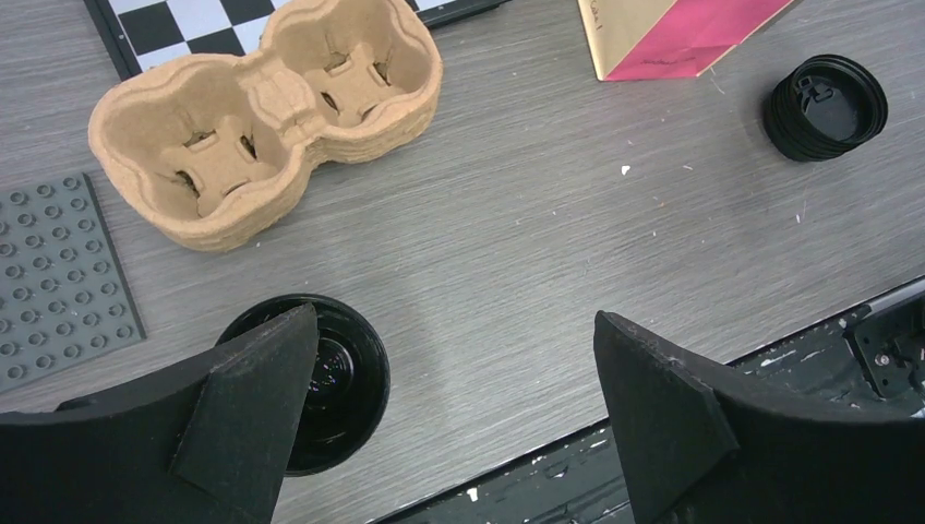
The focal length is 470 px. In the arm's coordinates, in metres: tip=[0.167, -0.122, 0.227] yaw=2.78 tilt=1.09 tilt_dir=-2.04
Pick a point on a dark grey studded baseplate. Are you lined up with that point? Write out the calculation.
Dark grey studded baseplate: pixel (69, 316)
Spot straight below the gripper: (400, 347)
Gap right in the image ≈ -0.223 m
Gap up in the image ≈ 0.018 m
Image right, in the arm's axes = (cos(yaw), sin(yaw)) = (cos(2.78), sin(2.78)) = (-0.935, 0.354)
Image up, in the arm's axes = (-sin(yaw), cos(yaw)) = (-0.354, -0.935)
Move = gap right × image right + gap up × image up = -0.223 × (-0.935, 0.354) + 0.018 × (-0.354, -0.935) = (0.202, -0.096) m
New position = tip + move = (0.167, -0.122) + (0.202, -0.096) = (0.369, -0.218) m
Distance to move = √(0.202² + (-0.096)²) = 0.224 m
Lined up (within 0.02 m)? 0.224 ≥ 0.02, so no
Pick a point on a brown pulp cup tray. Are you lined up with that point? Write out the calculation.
Brown pulp cup tray: pixel (216, 130)
Spot straight below the gripper: (400, 347)
Gap right in the image ≈ -0.132 m
Gap up in the image ≈ 0.143 m
Image right, in the arm's axes = (cos(yaw), sin(yaw)) = (cos(2.78), sin(2.78)) = (-0.935, 0.354)
Image up, in the arm's axes = (-sin(yaw), cos(yaw)) = (-0.354, -0.935)
Move = gap right × image right + gap up × image up = -0.132 × (-0.935, 0.354) + 0.143 × (-0.354, -0.935) = (0.073, -0.180) m
New position = tip + move = (0.167, -0.122) + (0.073, -0.180) = (0.240, -0.302) m
Distance to move = √(0.073² + (-0.180)²) = 0.194 m
Lined up (within 0.02 m)? 0.194 ≥ 0.02, so no
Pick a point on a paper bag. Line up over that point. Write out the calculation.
Paper bag: pixel (657, 38)
Spot straight below the gripper: (400, 347)
Gap right in the image ≈ 0.194 m
Gap up in the image ≈ 0.242 m
Image right, in the arm's axes = (cos(yaw), sin(yaw)) = (cos(2.78), sin(2.78)) = (-0.935, 0.354)
Image up, in the arm's axes = (-sin(yaw), cos(yaw)) = (-0.354, -0.935)
Move = gap right × image right + gap up × image up = 0.194 × (-0.935, 0.354) + 0.242 × (-0.354, -0.935) = (-0.267, -0.158) m
New position = tip + move = (0.167, -0.122) + (-0.267, -0.158) = (-0.100, -0.280) m
Distance to move = √((-0.267)² + (-0.158)²) = 0.310 m
Lined up before moving (within 0.02 m)? 0.310 ≥ 0.02, so no
